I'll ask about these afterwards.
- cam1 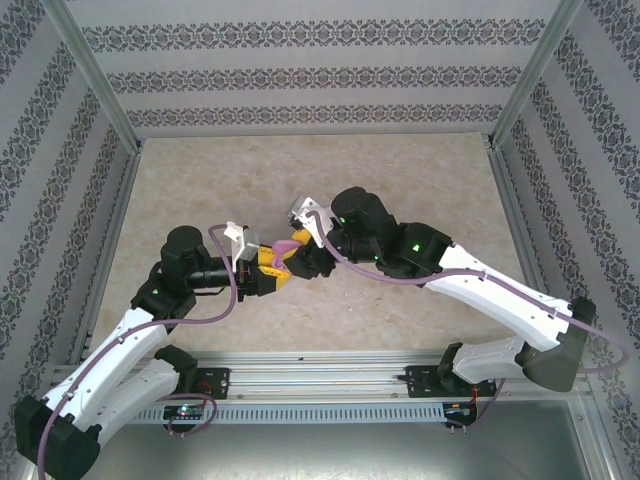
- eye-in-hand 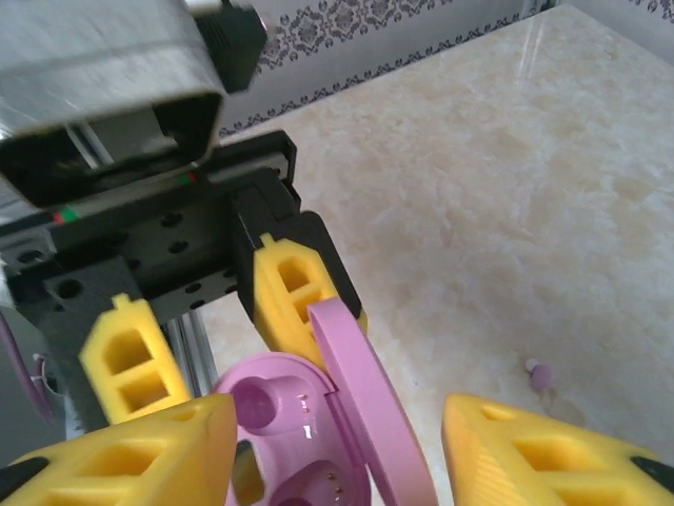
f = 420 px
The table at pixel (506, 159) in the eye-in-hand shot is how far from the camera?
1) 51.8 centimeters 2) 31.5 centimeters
1) 51.8 centimeters

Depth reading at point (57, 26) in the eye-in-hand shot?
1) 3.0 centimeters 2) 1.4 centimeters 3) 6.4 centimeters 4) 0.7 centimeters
3) 6.4 centimeters

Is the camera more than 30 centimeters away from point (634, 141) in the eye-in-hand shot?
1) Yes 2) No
1) Yes

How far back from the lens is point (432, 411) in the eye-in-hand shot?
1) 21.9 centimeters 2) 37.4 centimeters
2) 37.4 centimeters

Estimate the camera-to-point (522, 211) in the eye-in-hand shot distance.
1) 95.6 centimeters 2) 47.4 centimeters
2) 47.4 centimeters

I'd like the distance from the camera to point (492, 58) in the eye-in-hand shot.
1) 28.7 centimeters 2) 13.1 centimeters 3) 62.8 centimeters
3) 62.8 centimeters

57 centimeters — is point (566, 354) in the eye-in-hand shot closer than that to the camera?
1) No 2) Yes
2) Yes

